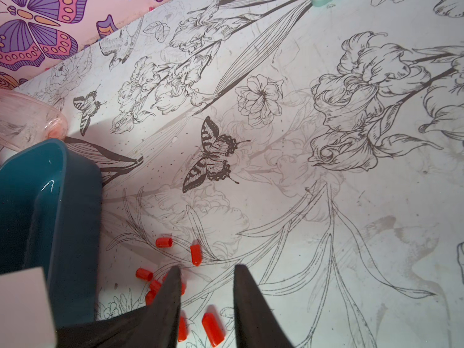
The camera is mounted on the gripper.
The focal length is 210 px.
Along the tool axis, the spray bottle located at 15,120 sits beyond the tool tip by 10 in.
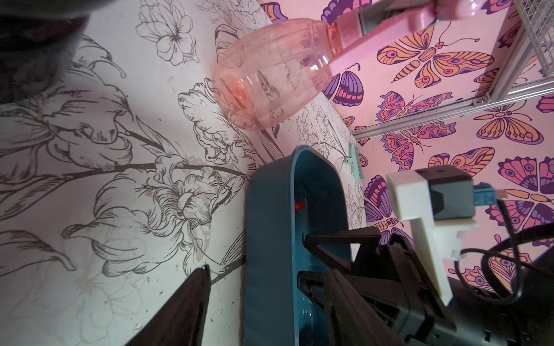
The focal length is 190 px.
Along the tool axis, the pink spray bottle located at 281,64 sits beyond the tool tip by 5 in.
